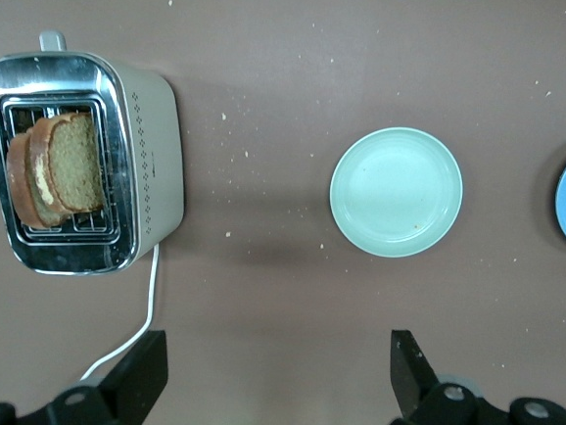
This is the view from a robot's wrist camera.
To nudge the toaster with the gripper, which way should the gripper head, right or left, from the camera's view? left
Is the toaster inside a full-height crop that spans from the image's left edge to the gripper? yes
